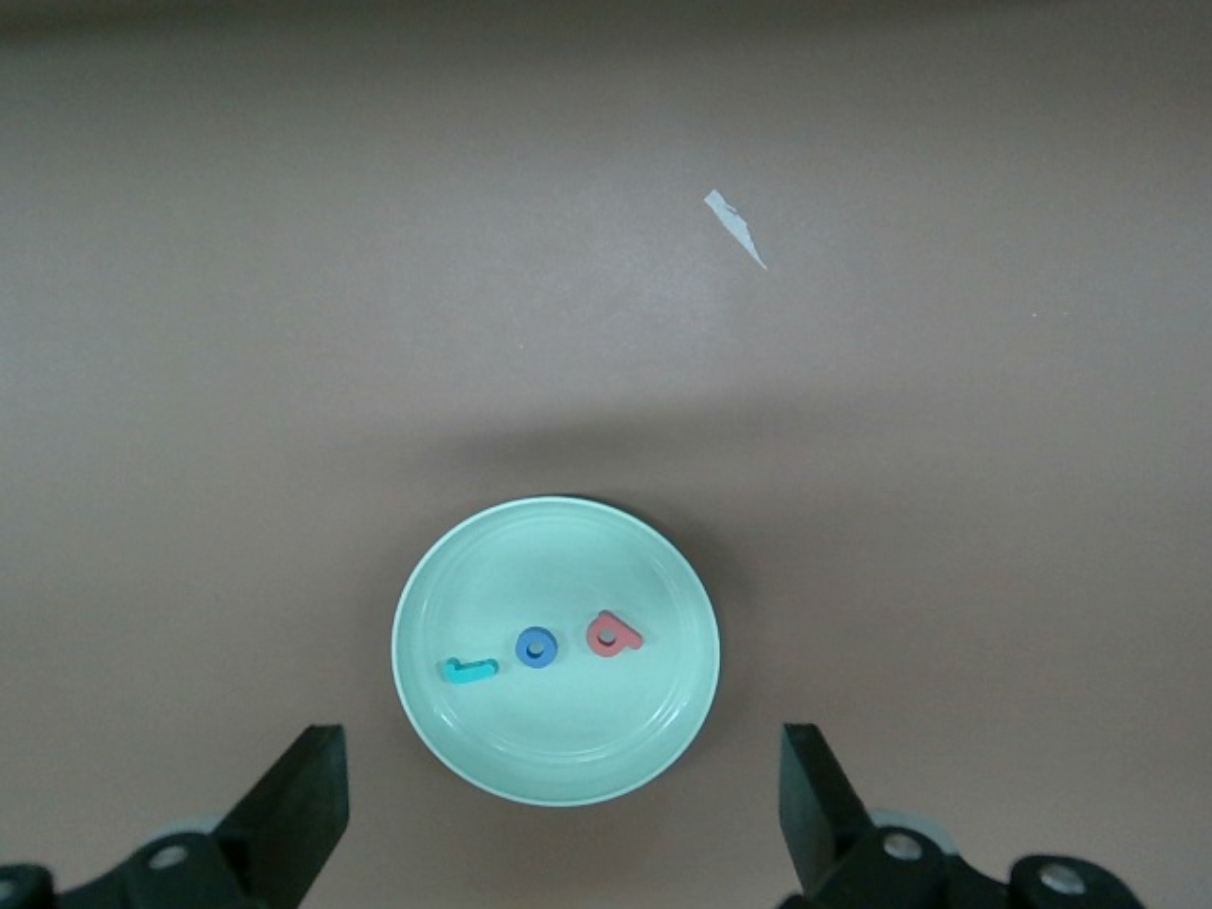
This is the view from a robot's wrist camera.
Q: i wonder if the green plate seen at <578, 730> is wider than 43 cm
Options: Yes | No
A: No
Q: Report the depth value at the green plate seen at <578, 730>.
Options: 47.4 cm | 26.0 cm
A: 47.4 cm
